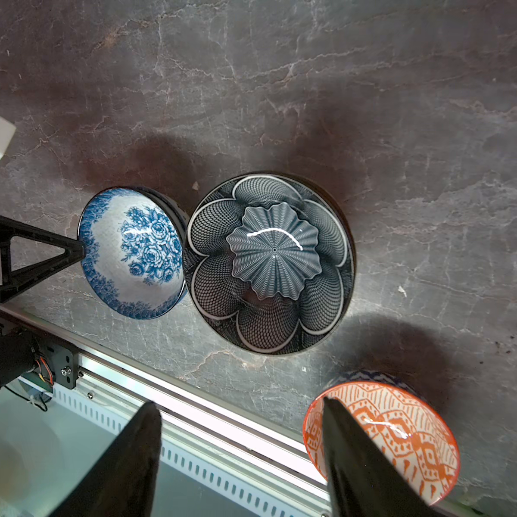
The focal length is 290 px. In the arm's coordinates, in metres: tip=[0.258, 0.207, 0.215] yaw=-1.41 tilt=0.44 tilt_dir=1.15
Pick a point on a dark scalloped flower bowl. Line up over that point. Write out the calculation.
Dark scalloped flower bowl: at (269, 264)
Where the gripper would land: (305, 284)
Gap right in the picture ≈ -0.030 m
Gap up in the picture ≈ 0.010 m
Picture right, in the arm's axes = (cos(yaw), sin(yaw)) = (cos(-1.41), sin(-1.41)) = (0.160, -0.987)
Picture up, in the arm's axes = (-sin(yaw), cos(yaw)) = (0.987, 0.160)
Move = gap right × picture right + gap up × picture up = -0.030 × (0.160, -0.987) + 0.010 × (0.987, 0.160) = (0.005, 0.031) m
New position = tip + move = (0.258, 0.207) + (0.005, 0.031) = (0.263, 0.238) m
Distance to move = √(0.005² + 0.031²) = 0.031 m
Lined up to begin with (within 0.02 m)? 0.031 ≥ 0.02, so no
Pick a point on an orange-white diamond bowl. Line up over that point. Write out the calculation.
Orange-white diamond bowl: at (397, 443)
Where the gripper would land: (305, 284)
Gap right in the picture ≈ 0.086 m
Gap up in the picture ≈ -0.157 m
Picture right, in the arm's axes = (cos(yaw), sin(yaw)) = (cos(-1.41), sin(-1.41)) = (0.160, -0.987)
Picture up, in the arm's axes = (-sin(yaw), cos(yaw)) = (0.987, 0.160)
Move = gap right × picture right + gap up × picture up = 0.086 × (0.160, -0.987) + (-0.157) × (0.987, 0.160) = (-0.141, -0.110) m
New position = tip + move = (0.258, 0.207) + (-0.141, -0.110) = (0.117, 0.097) m
Distance to move = √((-0.141)² + (-0.110)²) = 0.179 m
Lined up to begin with (within 0.02 m)? 0.179 ≥ 0.02, so no
